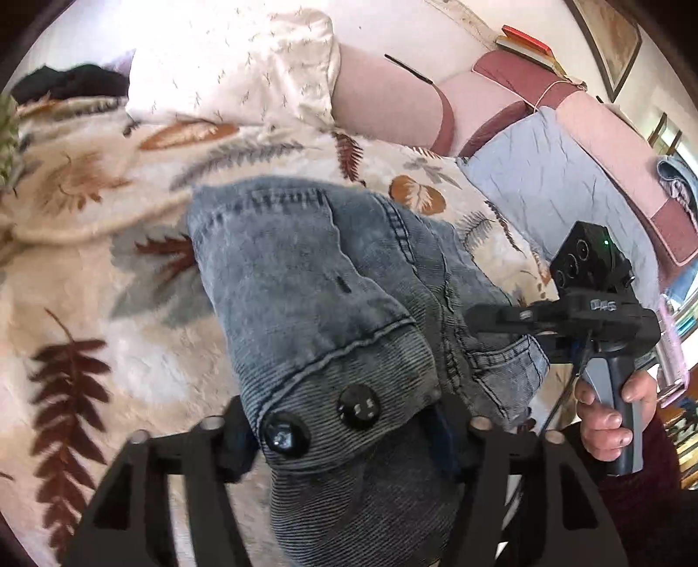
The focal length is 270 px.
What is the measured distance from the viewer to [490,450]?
0.198 feet

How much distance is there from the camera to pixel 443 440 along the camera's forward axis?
0.251 ft

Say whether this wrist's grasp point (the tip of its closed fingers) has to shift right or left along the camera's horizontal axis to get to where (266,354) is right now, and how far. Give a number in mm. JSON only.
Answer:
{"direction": "left", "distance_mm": 27}

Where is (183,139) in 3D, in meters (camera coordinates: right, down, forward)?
(-0.225, -0.224, 0.274)

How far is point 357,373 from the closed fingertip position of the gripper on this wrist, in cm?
4.1

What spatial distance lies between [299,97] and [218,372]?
434mm

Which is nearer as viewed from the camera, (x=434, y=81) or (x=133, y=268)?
(x=133, y=268)

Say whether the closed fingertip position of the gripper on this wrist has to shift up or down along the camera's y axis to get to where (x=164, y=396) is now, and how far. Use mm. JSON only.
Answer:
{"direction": "down", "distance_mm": 20}

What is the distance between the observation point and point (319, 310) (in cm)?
10.3

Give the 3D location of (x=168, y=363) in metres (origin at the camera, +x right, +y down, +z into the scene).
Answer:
(-0.104, 0.038, 0.131)

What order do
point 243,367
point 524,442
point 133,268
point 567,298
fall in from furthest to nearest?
point 133,268
point 567,298
point 243,367
point 524,442

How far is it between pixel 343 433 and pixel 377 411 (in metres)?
0.014

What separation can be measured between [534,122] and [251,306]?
0.878 m

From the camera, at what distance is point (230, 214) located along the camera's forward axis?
0.419ft

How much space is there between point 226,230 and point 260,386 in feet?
0.275

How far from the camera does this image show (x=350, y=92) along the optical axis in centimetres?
45.7

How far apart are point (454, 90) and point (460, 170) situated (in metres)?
0.370

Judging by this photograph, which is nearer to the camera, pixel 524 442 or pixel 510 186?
pixel 524 442

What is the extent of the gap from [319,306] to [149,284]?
14.0 cm

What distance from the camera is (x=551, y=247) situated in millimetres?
516

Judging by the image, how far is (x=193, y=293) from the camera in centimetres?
16.6

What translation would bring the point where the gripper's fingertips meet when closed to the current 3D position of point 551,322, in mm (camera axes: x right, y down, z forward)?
(136, -20, 6)

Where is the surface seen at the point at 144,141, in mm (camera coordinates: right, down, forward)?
(-276, -217, 241)

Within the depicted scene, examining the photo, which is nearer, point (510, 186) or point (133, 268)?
point (133, 268)

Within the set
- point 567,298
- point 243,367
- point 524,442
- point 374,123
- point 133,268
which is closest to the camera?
point 524,442

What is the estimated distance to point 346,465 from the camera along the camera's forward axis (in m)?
0.088

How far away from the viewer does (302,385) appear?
0.084m
